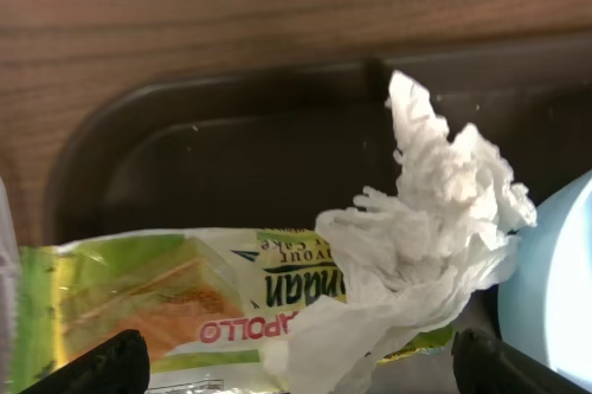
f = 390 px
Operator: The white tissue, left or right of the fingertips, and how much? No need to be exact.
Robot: 38 millimetres right to line up with the white tissue.
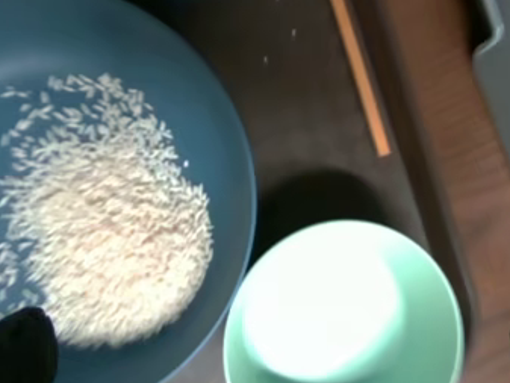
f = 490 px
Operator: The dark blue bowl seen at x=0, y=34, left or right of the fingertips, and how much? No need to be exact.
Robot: 141 millimetres left to line up with the dark blue bowl.
